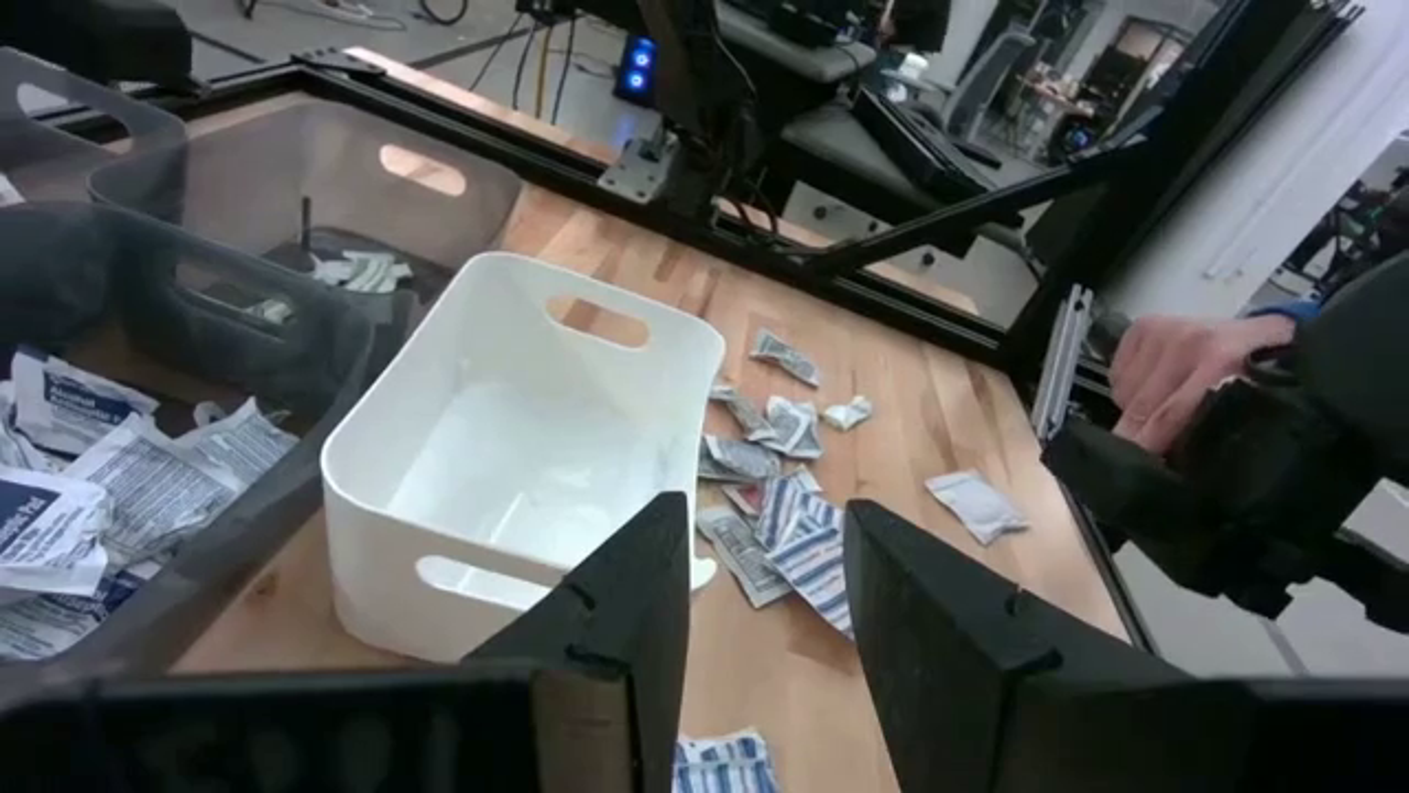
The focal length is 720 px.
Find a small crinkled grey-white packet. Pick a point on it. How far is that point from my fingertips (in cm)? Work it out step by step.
Where the fingertips would meet: pixel (776, 528), depth ~ 11.0 cm
Small crinkled grey-white packet: pixel (965, 494), depth ~ 49.9 cm
Ahead = object depth - fingertip depth = 49.9 - 11.0 = 38.9 cm
Right of the fingertips ~ 16.9 cm
Down from the fingertips ~ 4.5 cm
Total distance = sqrt(ahead**2 + right**2 + down**2) = sqrt(38.9**2 + 16.9**2 + 4.5**2) = 42.7 cm
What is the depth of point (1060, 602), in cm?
44.2
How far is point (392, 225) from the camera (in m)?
0.476
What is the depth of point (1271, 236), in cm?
344.4
